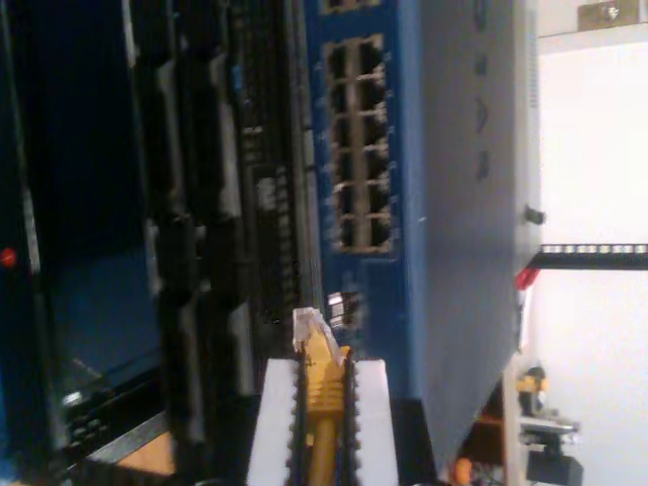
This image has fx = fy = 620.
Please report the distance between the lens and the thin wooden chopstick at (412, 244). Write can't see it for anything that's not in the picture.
can't see it
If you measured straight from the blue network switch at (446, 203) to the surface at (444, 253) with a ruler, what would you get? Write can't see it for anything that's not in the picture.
2.4 cm
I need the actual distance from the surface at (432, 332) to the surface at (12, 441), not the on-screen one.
25.9 cm
